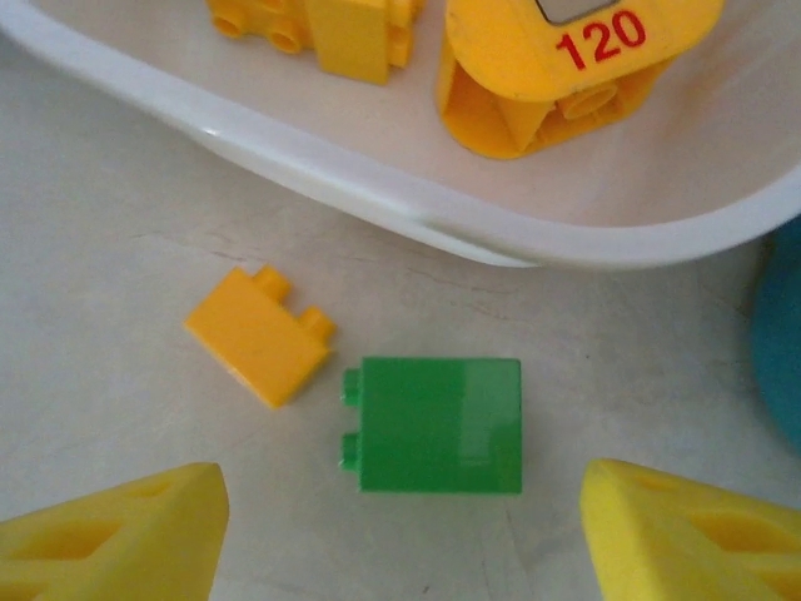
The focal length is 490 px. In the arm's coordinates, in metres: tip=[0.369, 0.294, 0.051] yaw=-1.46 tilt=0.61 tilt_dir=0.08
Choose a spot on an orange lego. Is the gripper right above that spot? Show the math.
Orange lego: pixel (273, 349)
Going straight down, the gripper lands at: (400, 467)
Error right in the image ≈ -0.030 m
Error up in the image ≈ 0.028 m
Image right, in the arm's axes = (cos(yaw), sin(yaw)) = (cos(-1.46), sin(-1.46)) = (0.111, -0.994)
Image up, in the arm's axes = (-sin(yaw), cos(yaw)) = (0.994, 0.111)
Move = error right · image right + error up · image up = -0.030 · (0.111, -0.994) + 0.028 · (0.994, 0.111) = (0.025, 0.033) m
Goal = tip + move = (0.369, 0.294) + (0.025, 0.033) = (0.394, 0.327) m
Length of the move = √(0.025² + 0.033²) = 0.041 m
Lined up (within 0.02 m)? 0.041 ≥ 0.02, so no
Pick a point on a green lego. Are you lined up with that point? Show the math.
Green lego: pixel (441, 418)
Going straight down, the gripper lands at: (400, 467)
Error right in the image ≈ 0.009 m
Error up in the image ≈ 0.011 m
Image right, in the arm's axes = (cos(yaw), sin(yaw)) = (cos(-1.46), sin(-1.46)) = (0.111, -0.994)
Image up, in the arm's axes = (-sin(yaw), cos(yaw)) = (0.994, 0.111)
Move = error right · image right + error up · image up = 0.009 · (0.111, -0.994) + 0.011 · (0.994, 0.111) = (0.012, -0.008) m
Goal = tip + move = (0.369, 0.294) + (0.012, -0.008) = (0.381, 0.286) m
Length of the move = √(0.012² + (-0.008)²) = 0.014 m
Lined up (within 0.02 m)? 0.014 < 0.02, so yes
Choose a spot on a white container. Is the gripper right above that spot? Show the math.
White container: pixel (696, 175)
Going straight down, the gripper lands at: (400, 467)
Error right in the image ≈ 0.061 m
Error up in the image ≈ 0.061 m
Image right, in the arm's axes = (cos(yaw), sin(yaw)) = (cos(-1.46), sin(-1.46)) = (0.111, -0.994)
Image up, in the arm's axes = (-sin(yaw), cos(yaw)) = (0.994, 0.111)
Move = error right · image right + error up · image up = 0.061 · (0.111, -0.994) + 0.061 · (0.994, 0.111) = (0.067, -0.054) m
Goal = tip + move = (0.369, 0.294) + (0.067, -0.054) = (0.436, 0.240) m
Length of the move = √(0.067² + (-0.054)²) = 0.086 m
Lined up (within 0.02 m)? 0.086 ≥ 0.02, so no
